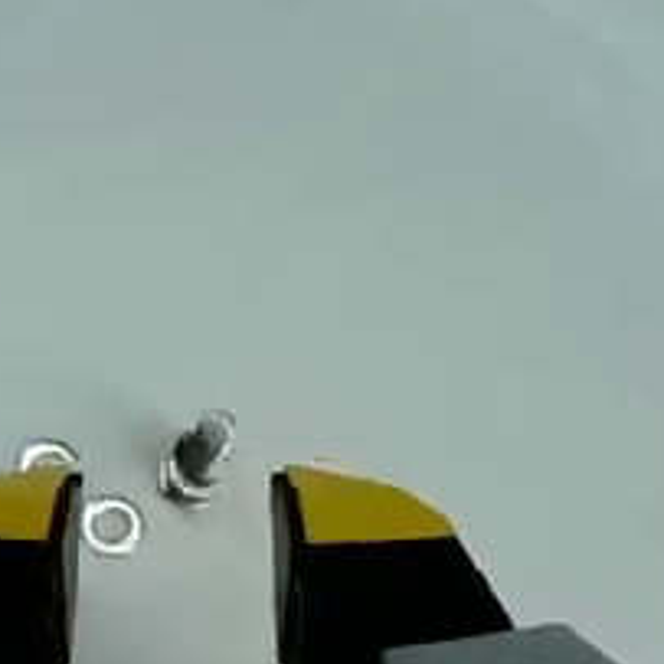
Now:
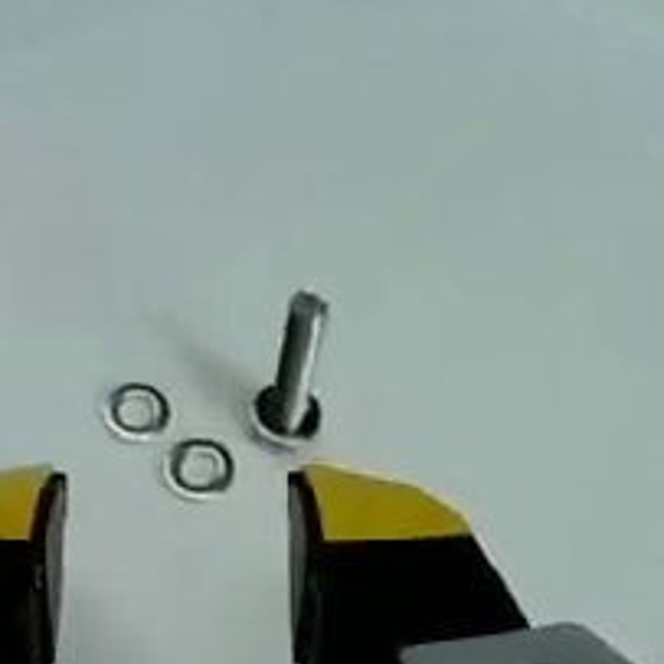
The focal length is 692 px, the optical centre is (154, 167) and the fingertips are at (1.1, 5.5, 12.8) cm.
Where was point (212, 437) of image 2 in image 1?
[123, 494]
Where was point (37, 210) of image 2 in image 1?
out of view
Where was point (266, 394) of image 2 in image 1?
[184, 447]
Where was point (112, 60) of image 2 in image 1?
[14, 49]
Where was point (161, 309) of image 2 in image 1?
[70, 353]
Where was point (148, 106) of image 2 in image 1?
[51, 109]
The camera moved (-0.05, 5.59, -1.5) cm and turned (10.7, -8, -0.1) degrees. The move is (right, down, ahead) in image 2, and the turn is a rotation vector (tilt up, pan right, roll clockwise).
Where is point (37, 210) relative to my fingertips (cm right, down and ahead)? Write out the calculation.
Match in image 1: out of view, so can't triangulate
Depth ≈ 25.8 cm
Right of the camera = (x − centre x) × depth ÷ focal length = (37 − 154) × 25.8 ÷ 692 = -4.4 cm
Down from the camera = (y − centre y) × depth ÷ focal length = (210 − 167) × 25.8 ÷ 692 = 1.6 cm
Offset = (right, down, depth) − fingertips = (-4.4, 1.6, 25.8) − (1.1, 5.5, 12.8) = (-5.5, -3.9, 13.0) cm
If I closed now, would that point be between the fingertips? no
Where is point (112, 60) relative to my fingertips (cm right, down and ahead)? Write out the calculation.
Match in image 1: (14, 49)
Lens distortion: small
Corrected for the turn = (14, 49) rotated by (-10.7, 8, 0.1) degrees = (114, 180)
Shift in y = 180 − 60 = 120 px
Pixels from centre = 180 − 167 = 13 px
Depth = (focal length × move down − pixels from centre × move ahead) ÷ shift = (692 × 5.59 − 13 × (-1.5)) ÷ 120 = (3868.28 − (-19.5)) ÷ 120 = 3887.78 ÷ 120 = 32.4 cm
Right of the camera = (x − centre x) × depth ÷ focal length = (112 − 154) × 32.4 ÷ 692 = -2.0 cm
Down from the camera = (y − centre y) × depth ÷ focal length = (60 − 167) × 32.4 ÷ 692 = -5.0 cm
Offset = (right, down, depth) − fingertips = (-2.0, -5.0, 32.4) − (1.1, 5.5, 12.8) = (-3.1, -10.5, 19.6) cm
If I closed now, would that point be between the fingertips? no
